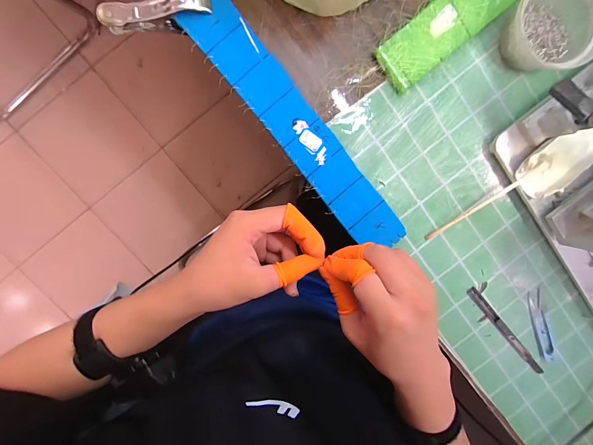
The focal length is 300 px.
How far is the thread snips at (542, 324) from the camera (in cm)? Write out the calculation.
Opposite edges: (532, 292), (549, 361)
True size across the line of sight ≈ 9.7 cm
Apparent size = √((549 − 532)² + (361 − 292)²) = 71 px
Distance = focal length × true size ÷ apparent size = 300 × 9.7 ÷ 71 = 41.0 cm
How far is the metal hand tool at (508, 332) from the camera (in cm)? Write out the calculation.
Opposite edges: (469, 288), (539, 374)
True size across the line of sight ≈ 15.0 cm
Apparent size = √((539 − 469)² + (374 − 288)²) = 111 px
Distance = focal length × true size ÷ apparent size = 300 × 15.0 ÷ 111 = 40.5 cm
